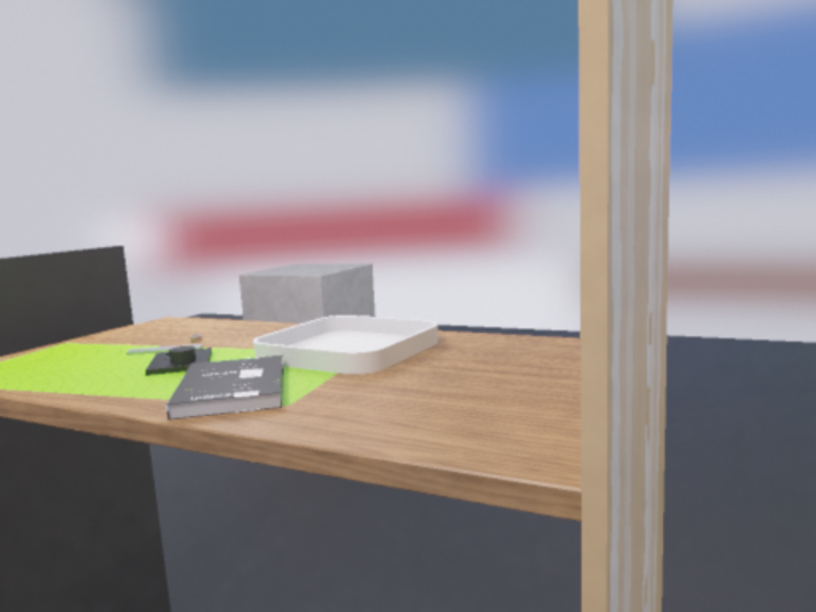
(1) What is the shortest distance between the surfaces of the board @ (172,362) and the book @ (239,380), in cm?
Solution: 3.0
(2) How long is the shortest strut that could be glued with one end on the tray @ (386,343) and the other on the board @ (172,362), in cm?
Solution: 7.1
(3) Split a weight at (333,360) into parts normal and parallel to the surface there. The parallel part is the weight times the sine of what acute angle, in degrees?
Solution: 89
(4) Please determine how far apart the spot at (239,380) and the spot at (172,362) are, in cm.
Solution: 19.8
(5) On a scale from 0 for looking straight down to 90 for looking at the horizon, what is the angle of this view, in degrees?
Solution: 80
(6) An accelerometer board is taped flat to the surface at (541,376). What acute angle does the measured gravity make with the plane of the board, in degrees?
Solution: 90
